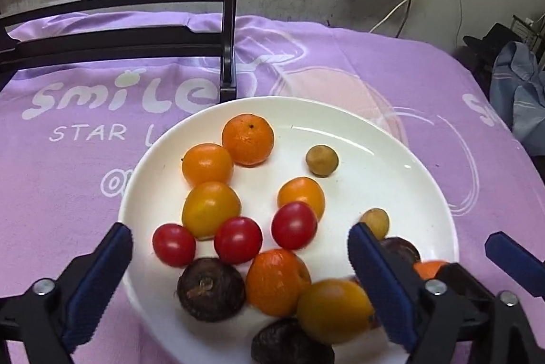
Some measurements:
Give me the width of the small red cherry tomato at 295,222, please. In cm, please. 3.1 cm.
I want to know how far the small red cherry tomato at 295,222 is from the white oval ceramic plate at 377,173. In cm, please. 11.9 cm.
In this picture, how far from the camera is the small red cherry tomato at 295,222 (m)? 0.177 m.
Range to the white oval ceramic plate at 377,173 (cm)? 24.9 cm.
